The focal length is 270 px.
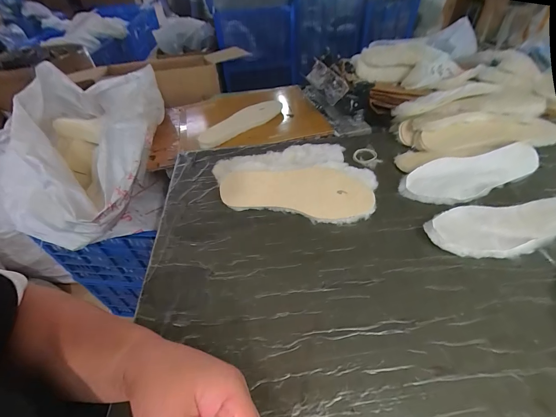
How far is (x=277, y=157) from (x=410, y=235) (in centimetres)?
30.2

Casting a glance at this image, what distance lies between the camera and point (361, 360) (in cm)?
32.1

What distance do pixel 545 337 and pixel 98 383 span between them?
0.494m

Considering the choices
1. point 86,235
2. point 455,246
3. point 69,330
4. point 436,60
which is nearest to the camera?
point 69,330

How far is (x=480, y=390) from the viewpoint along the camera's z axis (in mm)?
295

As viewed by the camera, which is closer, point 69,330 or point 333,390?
point 69,330

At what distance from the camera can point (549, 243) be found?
410 millimetres

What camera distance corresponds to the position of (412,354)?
1.060ft

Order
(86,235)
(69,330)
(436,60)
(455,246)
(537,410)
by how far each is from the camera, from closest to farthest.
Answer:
1. (69,330)
2. (537,410)
3. (455,246)
4. (86,235)
5. (436,60)

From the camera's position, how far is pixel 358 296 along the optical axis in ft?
1.240

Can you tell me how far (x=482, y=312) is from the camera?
13.97 inches

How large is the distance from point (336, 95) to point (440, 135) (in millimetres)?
281

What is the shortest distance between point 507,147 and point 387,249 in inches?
13.24

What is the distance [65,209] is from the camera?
599mm

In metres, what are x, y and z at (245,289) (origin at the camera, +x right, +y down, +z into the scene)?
(-0.047, 0.118, 0.389)

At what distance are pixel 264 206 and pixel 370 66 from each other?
0.585 metres

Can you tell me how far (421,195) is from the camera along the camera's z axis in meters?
0.499

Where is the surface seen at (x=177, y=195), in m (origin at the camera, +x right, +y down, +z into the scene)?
(-0.199, -0.026, 0.528)

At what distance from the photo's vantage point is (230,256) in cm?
42.7

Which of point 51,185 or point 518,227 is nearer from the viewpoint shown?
point 518,227

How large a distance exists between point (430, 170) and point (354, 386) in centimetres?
40.1

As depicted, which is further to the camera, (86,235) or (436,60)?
(436,60)

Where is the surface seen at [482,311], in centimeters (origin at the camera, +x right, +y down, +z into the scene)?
(27.3, 13.8, 35.7)
